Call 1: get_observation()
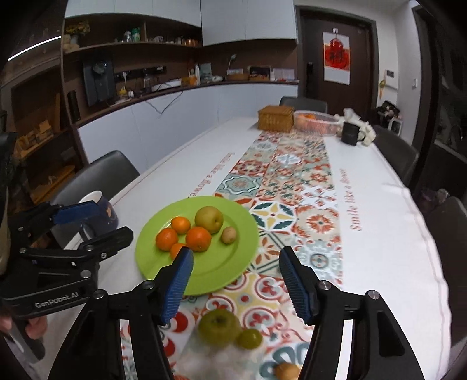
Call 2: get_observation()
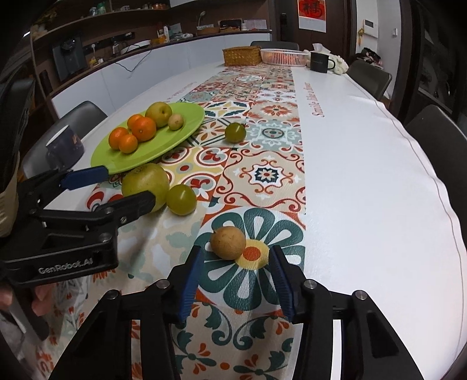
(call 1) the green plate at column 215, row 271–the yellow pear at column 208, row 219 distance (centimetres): 8.8
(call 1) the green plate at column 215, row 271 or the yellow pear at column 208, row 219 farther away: yellow pear
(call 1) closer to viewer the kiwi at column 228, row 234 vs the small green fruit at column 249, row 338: small green fruit
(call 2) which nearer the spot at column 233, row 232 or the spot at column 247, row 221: spot at column 233, row 232
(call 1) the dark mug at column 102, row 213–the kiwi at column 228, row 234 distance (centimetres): 26.8
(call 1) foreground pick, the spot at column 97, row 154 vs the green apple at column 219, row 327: green apple at column 219, row 327
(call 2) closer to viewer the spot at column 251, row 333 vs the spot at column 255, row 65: spot at column 251, row 333
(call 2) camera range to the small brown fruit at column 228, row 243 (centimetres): 12.1
